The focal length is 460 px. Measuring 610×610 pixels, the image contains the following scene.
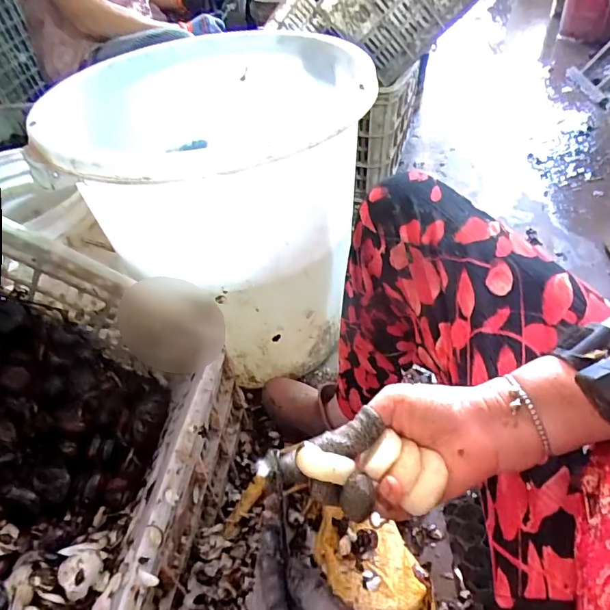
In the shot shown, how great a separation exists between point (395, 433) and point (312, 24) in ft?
3.447

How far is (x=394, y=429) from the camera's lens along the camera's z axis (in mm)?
318

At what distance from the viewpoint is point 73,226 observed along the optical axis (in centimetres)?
72.2

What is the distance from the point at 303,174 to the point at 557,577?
0.432m

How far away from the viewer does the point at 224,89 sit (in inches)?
33.33

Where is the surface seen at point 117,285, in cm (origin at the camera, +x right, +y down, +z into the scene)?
(-21.0, -2.2, 51.8)

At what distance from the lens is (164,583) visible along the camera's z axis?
48.5cm

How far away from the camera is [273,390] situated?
0.819 m

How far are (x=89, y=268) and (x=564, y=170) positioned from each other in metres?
1.382

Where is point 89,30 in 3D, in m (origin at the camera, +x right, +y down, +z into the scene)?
(-0.555, -0.707, 1.191)

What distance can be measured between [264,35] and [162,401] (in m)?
0.619

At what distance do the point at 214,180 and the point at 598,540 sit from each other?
1.438ft

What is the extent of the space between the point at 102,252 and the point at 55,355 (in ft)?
0.873

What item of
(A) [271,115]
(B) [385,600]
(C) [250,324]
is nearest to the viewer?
(B) [385,600]

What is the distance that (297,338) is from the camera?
2.562 feet

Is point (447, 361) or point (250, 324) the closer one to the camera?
point (447, 361)

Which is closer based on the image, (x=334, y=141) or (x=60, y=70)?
(x=334, y=141)

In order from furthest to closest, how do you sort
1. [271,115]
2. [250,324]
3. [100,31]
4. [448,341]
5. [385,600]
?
[100,31], [271,115], [250,324], [385,600], [448,341]

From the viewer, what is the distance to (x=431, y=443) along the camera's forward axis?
314 millimetres

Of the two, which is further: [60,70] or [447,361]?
[60,70]

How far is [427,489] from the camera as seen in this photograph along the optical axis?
11.61 inches

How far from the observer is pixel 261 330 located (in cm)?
73.2

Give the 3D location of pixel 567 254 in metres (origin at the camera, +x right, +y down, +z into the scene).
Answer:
(0.624, -0.119, 1.097)
